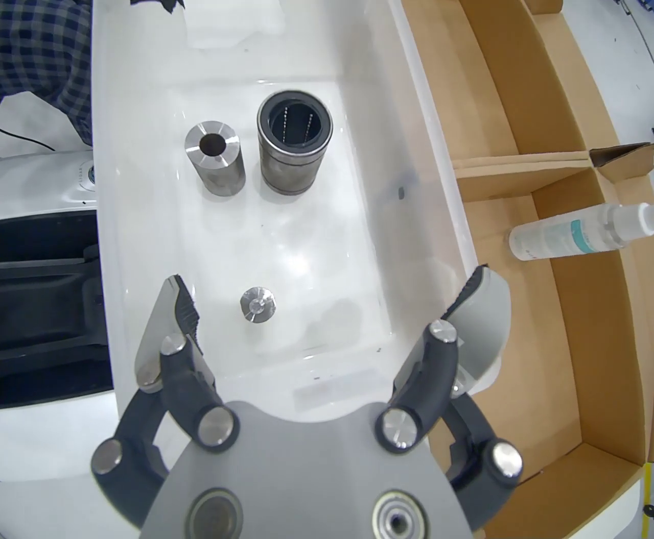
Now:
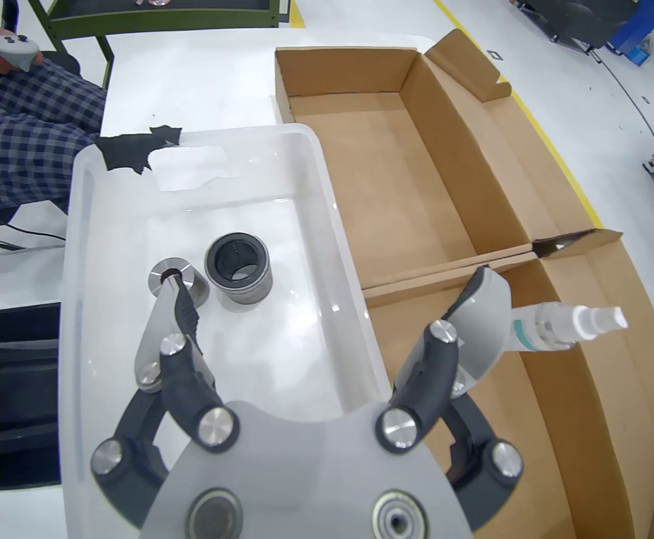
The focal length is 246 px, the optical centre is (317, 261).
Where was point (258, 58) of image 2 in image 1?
out of view
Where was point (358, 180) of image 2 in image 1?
hidden
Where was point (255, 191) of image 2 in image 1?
[296, 64]
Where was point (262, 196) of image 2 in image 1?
[302, 73]
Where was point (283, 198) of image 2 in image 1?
[326, 80]
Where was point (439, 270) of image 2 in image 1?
[506, 163]
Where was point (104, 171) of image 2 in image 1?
[126, 7]
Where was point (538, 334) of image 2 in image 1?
[598, 232]
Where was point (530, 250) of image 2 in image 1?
[587, 157]
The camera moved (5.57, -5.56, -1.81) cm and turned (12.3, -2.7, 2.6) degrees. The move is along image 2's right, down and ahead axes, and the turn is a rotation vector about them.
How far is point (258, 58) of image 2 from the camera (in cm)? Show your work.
In image 1: out of view, so can't triangulate
Depth ~ 38.5 cm
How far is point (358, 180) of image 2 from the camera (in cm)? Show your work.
In image 1: hidden, so can't triangulate
Depth ~ 32.1 cm
